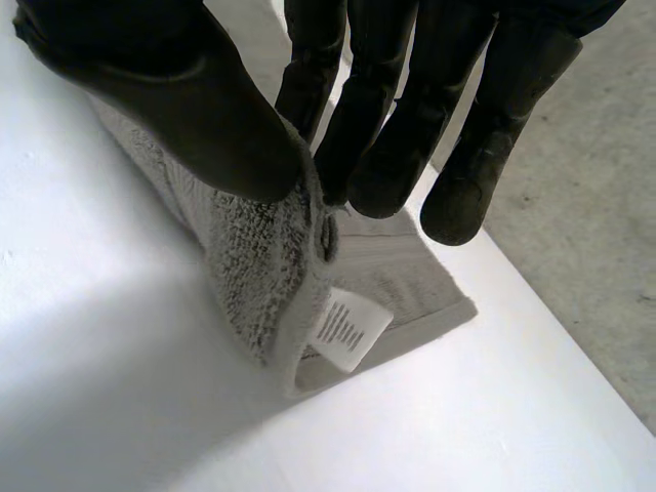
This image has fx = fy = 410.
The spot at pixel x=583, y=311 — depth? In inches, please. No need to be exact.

23

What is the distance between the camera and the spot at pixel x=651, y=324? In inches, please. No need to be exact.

21

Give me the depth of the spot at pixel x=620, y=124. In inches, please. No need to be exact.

21

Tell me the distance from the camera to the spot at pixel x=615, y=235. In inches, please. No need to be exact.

22

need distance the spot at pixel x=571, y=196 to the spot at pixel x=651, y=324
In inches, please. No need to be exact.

8

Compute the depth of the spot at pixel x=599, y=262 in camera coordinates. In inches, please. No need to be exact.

22

